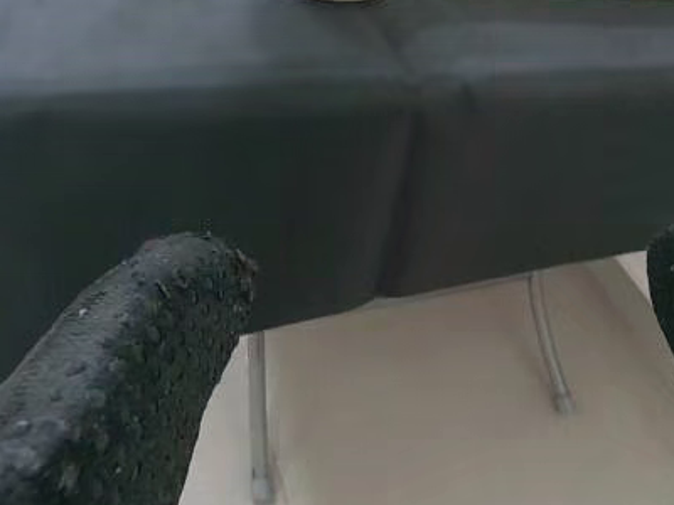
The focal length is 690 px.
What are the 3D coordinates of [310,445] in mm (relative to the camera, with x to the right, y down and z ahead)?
(-35, 269, 988)

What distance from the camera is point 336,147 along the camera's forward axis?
24.7 cm

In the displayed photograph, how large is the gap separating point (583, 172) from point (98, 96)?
0.206 meters

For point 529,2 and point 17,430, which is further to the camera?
point 529,2

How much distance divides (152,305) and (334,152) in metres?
0.178

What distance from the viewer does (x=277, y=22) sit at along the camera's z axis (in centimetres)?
24.7

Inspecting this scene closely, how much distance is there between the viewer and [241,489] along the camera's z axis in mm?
924

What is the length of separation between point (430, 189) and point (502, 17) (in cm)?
8.6

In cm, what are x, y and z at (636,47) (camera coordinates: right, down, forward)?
(13.6, -9.3, 29.5)

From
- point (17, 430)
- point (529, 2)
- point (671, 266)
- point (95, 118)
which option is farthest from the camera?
point (529, 2)

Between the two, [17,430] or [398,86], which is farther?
[398,86]

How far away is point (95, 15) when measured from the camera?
0.233m

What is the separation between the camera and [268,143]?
23.6 cm

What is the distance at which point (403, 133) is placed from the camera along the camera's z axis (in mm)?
253

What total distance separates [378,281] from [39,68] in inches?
6.34

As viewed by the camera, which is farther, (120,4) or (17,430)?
(120,4)

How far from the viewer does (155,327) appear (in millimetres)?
75

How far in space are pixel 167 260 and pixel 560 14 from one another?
0.274 m

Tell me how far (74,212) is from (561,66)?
7.62 inches

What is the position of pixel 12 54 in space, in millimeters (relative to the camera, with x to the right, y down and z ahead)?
(-100, -61, 214)

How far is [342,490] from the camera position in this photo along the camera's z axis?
3.103 feet

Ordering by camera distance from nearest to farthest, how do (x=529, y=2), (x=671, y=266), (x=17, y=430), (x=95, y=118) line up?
(x=17, y=430) < (x=671, y=266) < (x=95, y=118) < (x=529, y=2)

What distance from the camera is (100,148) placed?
0.218 meters
